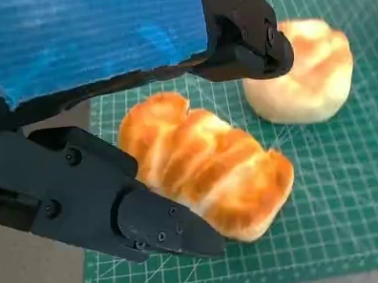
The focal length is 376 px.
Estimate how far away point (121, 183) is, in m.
0.094
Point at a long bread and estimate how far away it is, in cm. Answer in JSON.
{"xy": [203, 164], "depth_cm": 18.6}
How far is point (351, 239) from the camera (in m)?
0.220
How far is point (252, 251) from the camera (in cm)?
21.9
